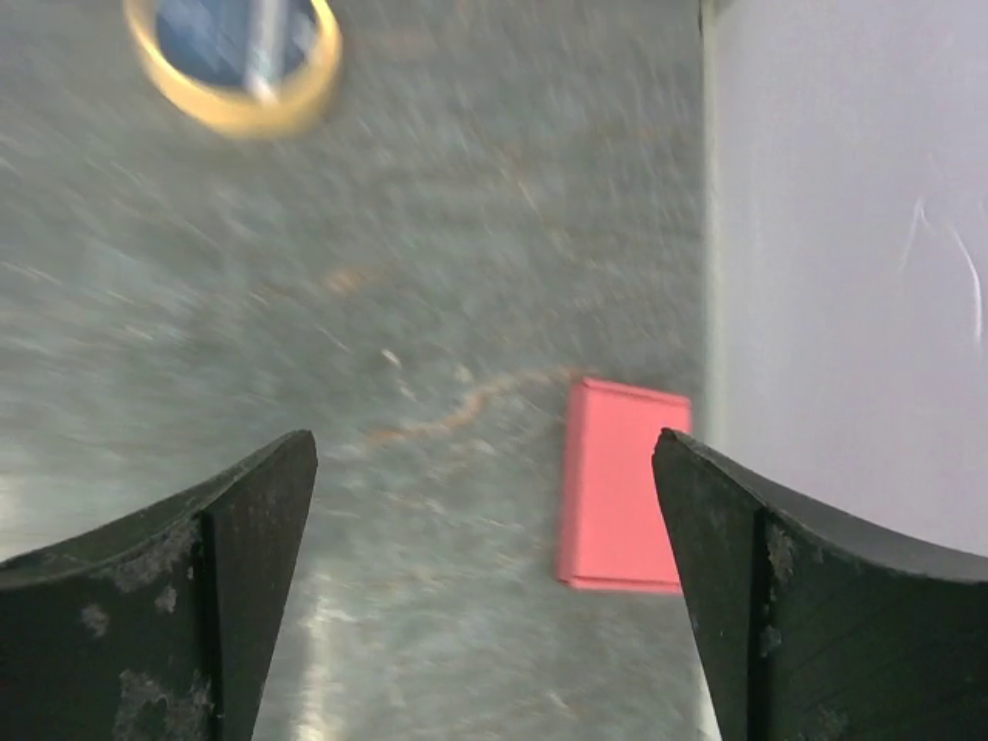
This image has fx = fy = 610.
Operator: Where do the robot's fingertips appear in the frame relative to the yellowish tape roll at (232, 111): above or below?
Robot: The robot's fingertips appear below the yellowish tape roll at (232, 111) in the frame.
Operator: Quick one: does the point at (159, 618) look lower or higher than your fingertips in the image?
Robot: In the image, the point at (159, 618) appears lower than the fingertips.
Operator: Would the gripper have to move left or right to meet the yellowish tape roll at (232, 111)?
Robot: To center on the yellowish tape roll at (232, 111), the arm must translate left.
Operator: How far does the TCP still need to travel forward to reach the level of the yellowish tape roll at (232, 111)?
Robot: The remaining forward travel before the fingers are even with the yellowish tape roll at (232, 111) is 25.8 cm.
